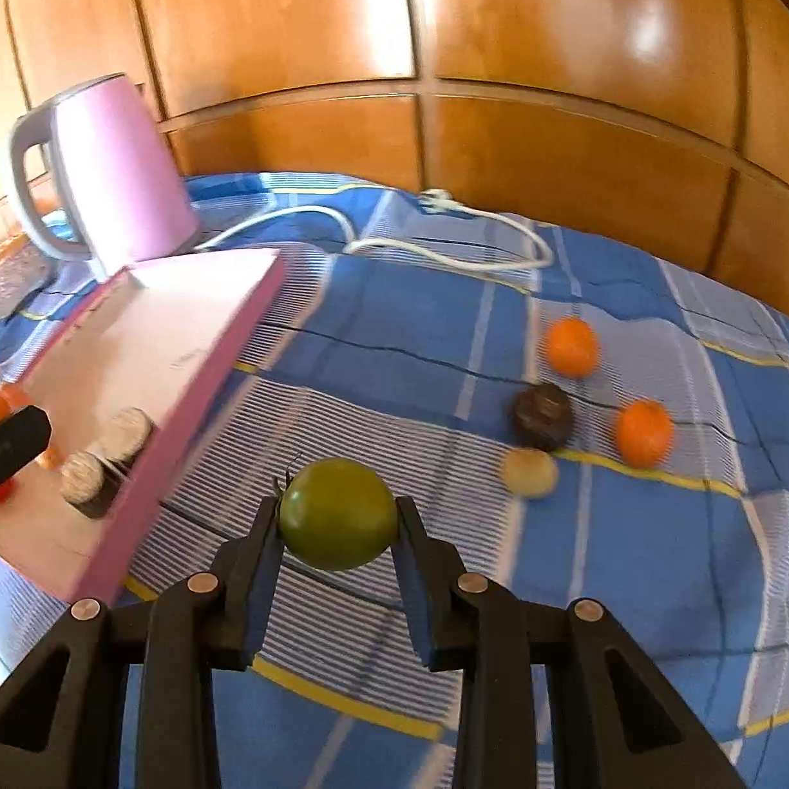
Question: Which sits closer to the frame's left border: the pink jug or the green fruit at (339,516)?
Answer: the pink jug

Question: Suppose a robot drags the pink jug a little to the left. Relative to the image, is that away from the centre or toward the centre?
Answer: away from the centre

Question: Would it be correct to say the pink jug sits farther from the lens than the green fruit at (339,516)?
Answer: yes

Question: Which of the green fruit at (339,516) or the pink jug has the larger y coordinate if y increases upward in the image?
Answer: the pink jug

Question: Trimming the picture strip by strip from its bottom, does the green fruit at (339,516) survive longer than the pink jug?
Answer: no

